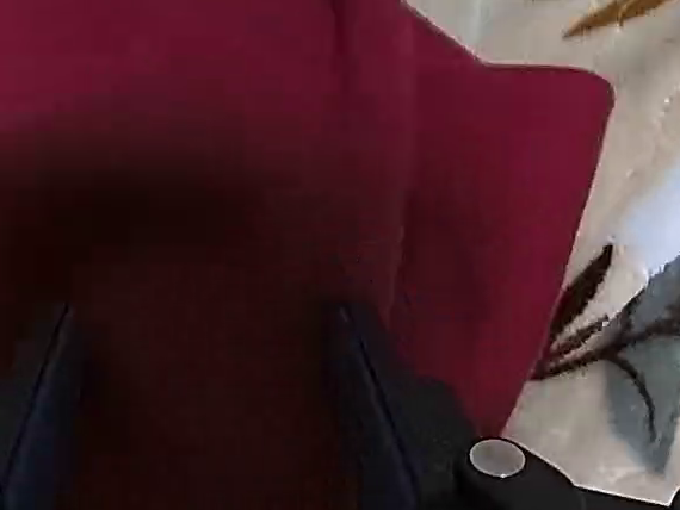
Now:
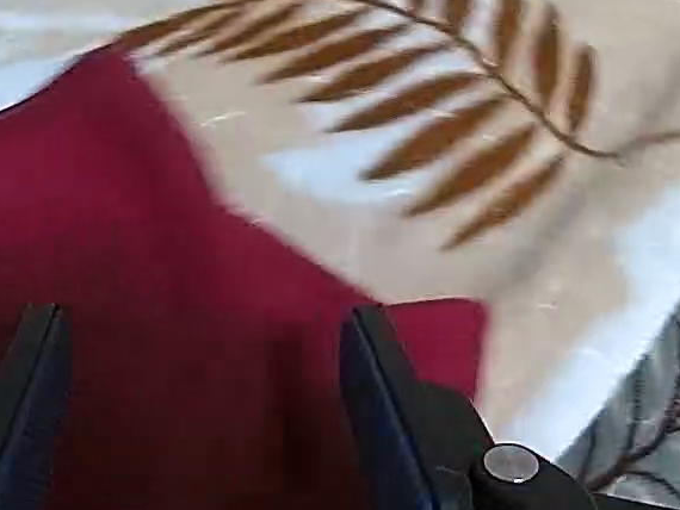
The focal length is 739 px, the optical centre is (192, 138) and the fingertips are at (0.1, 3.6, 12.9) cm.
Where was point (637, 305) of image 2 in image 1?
out of view
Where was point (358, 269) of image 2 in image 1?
[480, 39]
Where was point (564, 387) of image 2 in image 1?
out of view
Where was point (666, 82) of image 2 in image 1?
out of view
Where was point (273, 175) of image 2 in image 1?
out of view
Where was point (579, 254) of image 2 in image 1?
out of view
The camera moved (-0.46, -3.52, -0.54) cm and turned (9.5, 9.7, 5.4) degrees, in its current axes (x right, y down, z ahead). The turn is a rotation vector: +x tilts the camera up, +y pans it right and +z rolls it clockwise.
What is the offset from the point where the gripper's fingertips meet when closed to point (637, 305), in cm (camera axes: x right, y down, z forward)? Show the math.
Same point in image 1: out of view, so can't triangulate
Depth by eye ≈ 16.2 cm
Right of the camera ≈ 11.5 cm
Down from the camera ≈ 4.3 cm
Offset = (right, down, depth) - fingertips = (11.5, 4.3, 16.2) - (0.1, 3.6, 12.9) = (11.4, 0.7, 3.3) cm
Would closing now pinch that exact spot? no
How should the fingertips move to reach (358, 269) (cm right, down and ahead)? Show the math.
Same point in image 1: (480, 39)
Lens distortion: too large to triangulate
Depth by eye ≈ 19.3 cm
Right of the camera ≈ 4.5 cm
Down from the camera ≈ 3.5 cm
Offset = (right, down, depth) - fingertips = (4.5, 3.5, 19.3) - (0.1, 3.6, 12.9) = (4.4, -0.1, 6.4) cm
Would closing now pinch that exact spot? no
